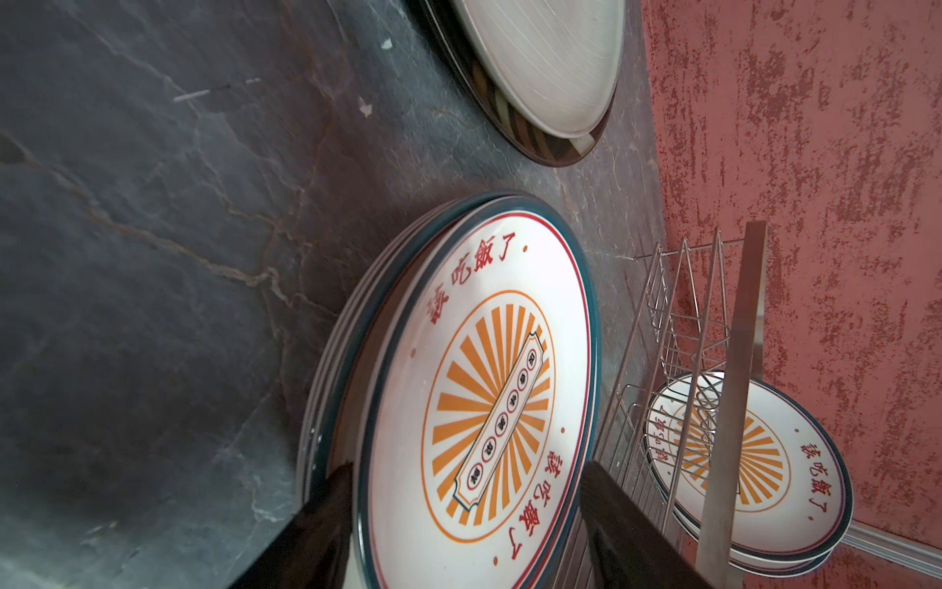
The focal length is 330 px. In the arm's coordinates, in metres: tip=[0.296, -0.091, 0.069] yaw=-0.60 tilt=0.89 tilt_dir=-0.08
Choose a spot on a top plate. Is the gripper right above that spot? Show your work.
Top plate: pixel (547, 45)
Where the gripper would land: (398, 445)
Offset right in the image ≈ 0.117 m
Offset up in the image ≈ 0.179 m
Image right, in the arm's axes = (cos(yaw), sin(yaw)) = (cos(-0.60), sin(-0.60)) = (0.825, -0.565)
Image up, in the arm's axes = (-sin(yaw), cos(yaw)) = (0.565, 0.825)
Move = offset right * image right + offset up * image up = 0.117 * (0.825, -0.565) + 0.179 * (0.565, 0.825) = (0.198, 0.082) m
Goal = tip + move = (0.296, -0.091) + (0.198, 0.082) = (0.494, -0.009) m
Length of the move = sqrt(0.198^2 + 0.082^2) = 0.214 m
Lined up (within 0.02 m)? 0.214 >= 0.02, so no
